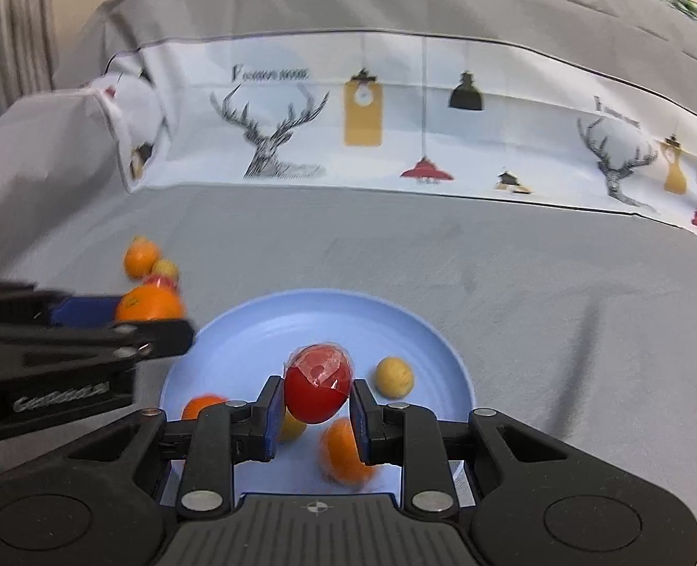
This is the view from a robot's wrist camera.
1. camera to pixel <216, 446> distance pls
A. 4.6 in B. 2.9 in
B
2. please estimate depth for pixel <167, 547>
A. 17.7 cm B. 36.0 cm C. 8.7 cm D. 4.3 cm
D
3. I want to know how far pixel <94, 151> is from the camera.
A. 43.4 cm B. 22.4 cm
A
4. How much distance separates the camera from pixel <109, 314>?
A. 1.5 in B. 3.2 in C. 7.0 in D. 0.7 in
C
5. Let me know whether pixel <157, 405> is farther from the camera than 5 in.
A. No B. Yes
B
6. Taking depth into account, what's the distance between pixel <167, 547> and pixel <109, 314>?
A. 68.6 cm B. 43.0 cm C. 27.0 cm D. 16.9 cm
D
